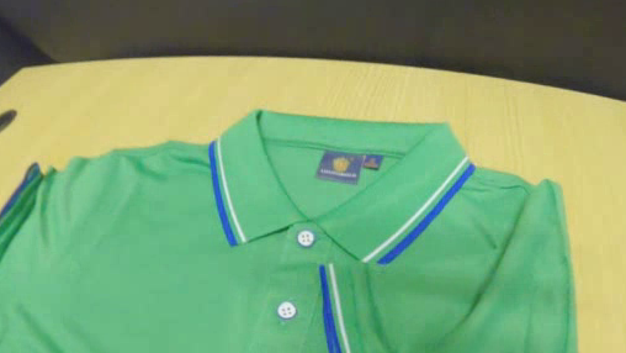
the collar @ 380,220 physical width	15.6 cm
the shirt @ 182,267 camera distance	20.6 cm
